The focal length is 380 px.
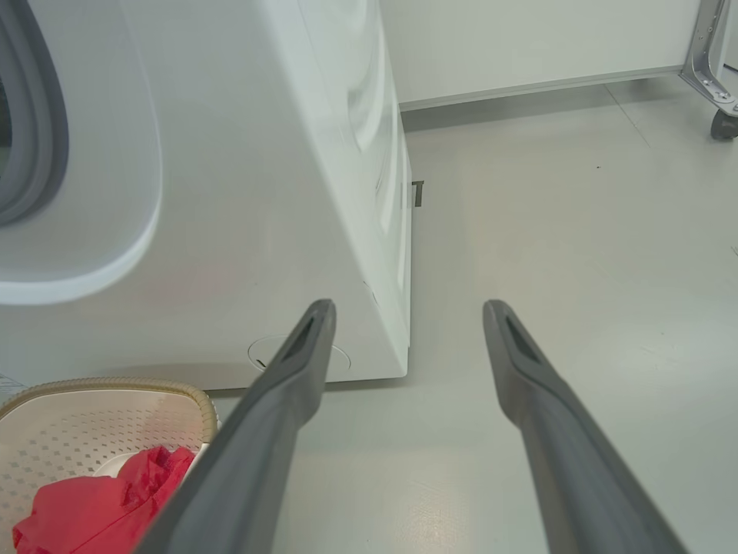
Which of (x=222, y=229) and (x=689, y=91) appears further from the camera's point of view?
(x=689, y=91)

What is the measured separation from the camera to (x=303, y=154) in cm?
20.7

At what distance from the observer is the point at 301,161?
0.687 ft

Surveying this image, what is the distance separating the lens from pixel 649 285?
1.346 feet

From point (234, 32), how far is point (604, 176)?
0.571m

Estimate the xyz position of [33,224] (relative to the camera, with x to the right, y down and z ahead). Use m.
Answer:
(-0.235, -0.036, 0.278)

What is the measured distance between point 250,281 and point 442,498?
24.0 centimetres

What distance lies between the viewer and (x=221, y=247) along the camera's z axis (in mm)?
257

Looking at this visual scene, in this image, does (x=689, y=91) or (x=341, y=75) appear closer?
(x=341, y=75)

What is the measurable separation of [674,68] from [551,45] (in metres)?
0.225

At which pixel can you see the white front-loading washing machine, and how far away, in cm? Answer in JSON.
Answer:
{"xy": [248, 193], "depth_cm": 22.6}

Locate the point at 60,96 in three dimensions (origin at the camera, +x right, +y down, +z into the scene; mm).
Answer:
(-160, -93, 209)

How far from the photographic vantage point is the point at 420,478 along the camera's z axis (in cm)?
32.6

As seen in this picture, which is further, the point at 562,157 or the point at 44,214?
the point at 562,157

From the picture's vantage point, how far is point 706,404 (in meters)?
0.306

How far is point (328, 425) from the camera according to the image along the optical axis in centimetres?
38.9

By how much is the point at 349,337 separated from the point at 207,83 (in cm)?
20.7

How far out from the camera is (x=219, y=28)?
6.62 inches
